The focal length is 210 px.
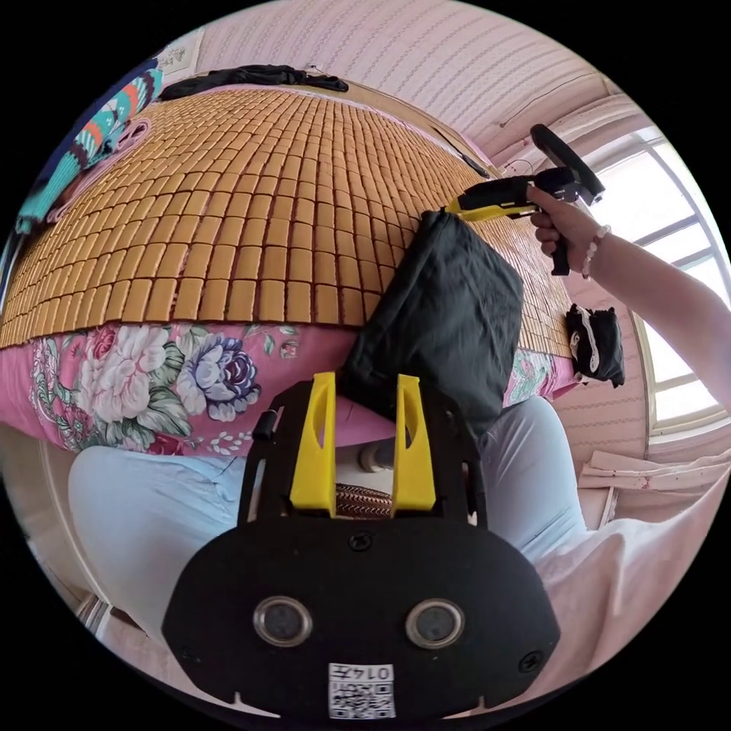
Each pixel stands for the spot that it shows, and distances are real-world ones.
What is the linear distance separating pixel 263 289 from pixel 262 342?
4.5cm

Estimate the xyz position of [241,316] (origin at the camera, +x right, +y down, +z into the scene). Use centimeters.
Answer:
(-10.0, -4.4, 14.7)

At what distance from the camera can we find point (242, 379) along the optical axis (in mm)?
147

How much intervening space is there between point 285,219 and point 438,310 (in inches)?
7.46

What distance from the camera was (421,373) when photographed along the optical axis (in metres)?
0.196

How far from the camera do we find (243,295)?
0.493 feet

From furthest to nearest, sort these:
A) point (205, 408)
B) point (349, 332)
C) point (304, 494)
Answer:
point (349, 332) → point (205, 408) → point (304, 494)

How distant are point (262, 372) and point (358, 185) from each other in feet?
0.953

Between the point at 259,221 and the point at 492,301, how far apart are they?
32.3 centimetres

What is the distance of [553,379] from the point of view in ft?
1.380

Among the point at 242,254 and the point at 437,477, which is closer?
the point at 437,477

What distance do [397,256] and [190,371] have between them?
0.803 feet

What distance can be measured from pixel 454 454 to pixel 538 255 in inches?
39.35

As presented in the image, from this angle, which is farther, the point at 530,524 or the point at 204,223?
the point at 530,524

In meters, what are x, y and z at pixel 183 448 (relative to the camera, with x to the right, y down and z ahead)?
(-0.150, 0.061, 0.127)

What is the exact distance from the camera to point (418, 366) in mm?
196

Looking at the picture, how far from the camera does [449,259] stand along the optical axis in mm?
248

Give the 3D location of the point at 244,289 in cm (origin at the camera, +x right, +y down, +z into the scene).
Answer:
(-10.2, -6.8, 15.1)

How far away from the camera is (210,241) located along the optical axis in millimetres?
143

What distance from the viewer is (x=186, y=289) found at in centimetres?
12.8

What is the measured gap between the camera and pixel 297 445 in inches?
3.01

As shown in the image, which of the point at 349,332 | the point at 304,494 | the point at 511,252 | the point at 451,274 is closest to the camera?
the point at 304,494

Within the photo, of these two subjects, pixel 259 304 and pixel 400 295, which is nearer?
pixel 259 304
